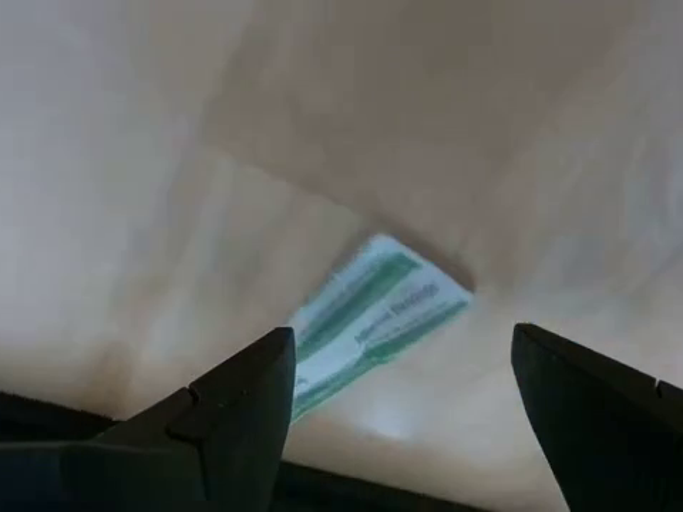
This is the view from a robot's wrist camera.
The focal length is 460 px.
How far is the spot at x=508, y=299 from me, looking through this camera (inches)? 4.4 in.
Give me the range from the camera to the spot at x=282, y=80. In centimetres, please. 7.7 cm.
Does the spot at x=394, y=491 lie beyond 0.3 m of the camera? No.
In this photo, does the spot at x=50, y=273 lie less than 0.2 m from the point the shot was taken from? Yes.
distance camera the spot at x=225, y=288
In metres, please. 0.112 m.
